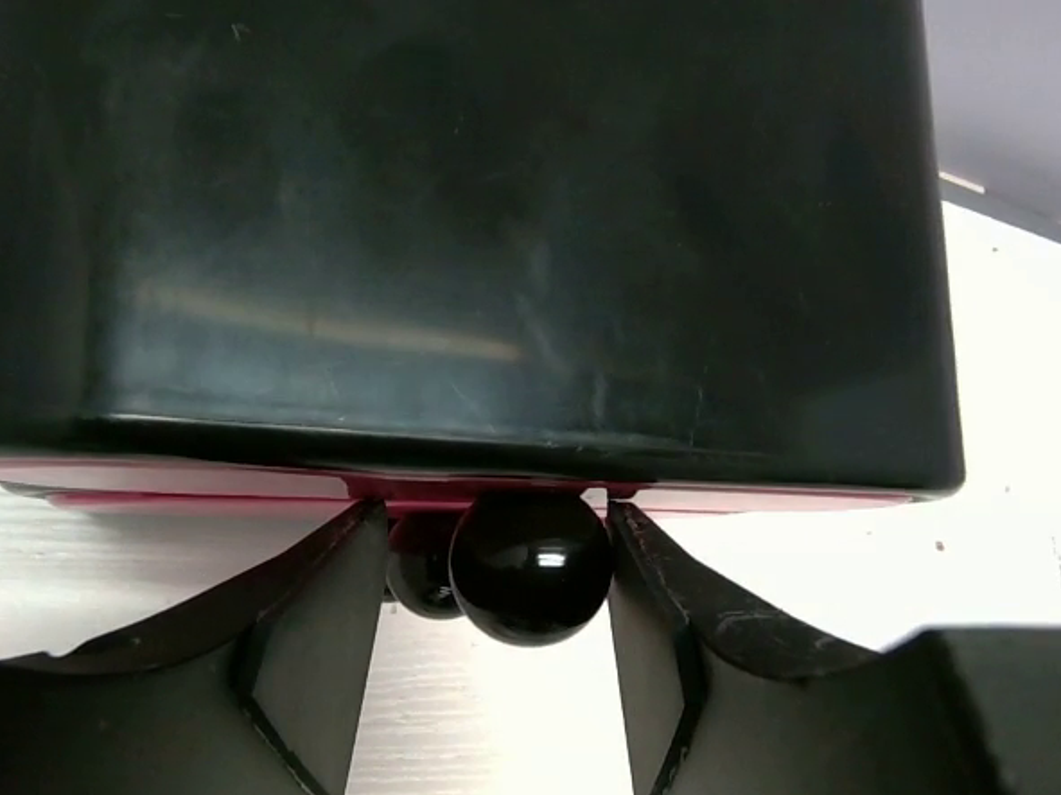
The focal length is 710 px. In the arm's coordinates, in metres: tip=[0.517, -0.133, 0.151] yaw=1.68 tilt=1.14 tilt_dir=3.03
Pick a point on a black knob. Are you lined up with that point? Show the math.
Black knob: pixel (528, 566)
Spot straight below the gripper: (492, 516)
Error right in the picture ≈ -0.002 m
Error up in the picture ≈ -0.011 m
Picture right, in the arm's axes = (cos(yaw), sin(yaw)) = (cos(1.68), sin(1.68)) = (-0.109, 0.994)
Picture up, in the arm's axes = (-sin(yaw), cos(yaw)) = (-0.994, -0.109)
Move = error right × picture right + error up × picture up = -0.002 × (-0.109, 0.994) + (-0.011) × (-0.994, -0.109) = (0.011, -0.001) m
Goal = tip + move = (0.517, -0.133) + (0.011, -0.001) = (0.528, -0.134) m
Distance to move = √(0.011² + (-0.001)²) = 0.011 m
Lined up (within 0.02 m)? 0.011 < 0.02, so yes
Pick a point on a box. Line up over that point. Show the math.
Box: pixel (458, 234)
Spot straight below the gripper: (492, 516)
Error right in the picture ≈ -0.024 m
Error up in the picture ≈ 0.038 m
Picture right, in the arm's axes = (cos(yaw), sin(yaw)) = (cos(1.68), sin(1.68)) = (-0.109, 0.994)
Picture up, in the arm's axes = (-sin(yaw), cos(yaw)) = (-0.994, -0.109)
Move = error right × picture right + error up × picture up = -0.024 × (-0.109, 0.994) + 0.038 × (-0.994, -0.109) = (-0.035, -0.028) m
Goal = tip + move = (0.517, -0.133) + (-0.035, -0.028) = (0.482, -0.161) m
Distance to move = √((-0.035)² + (-0.028)²) = 0.045 m
Lined up before the move (within 0.02 m)? 0.045 ≥ 0.02, so no
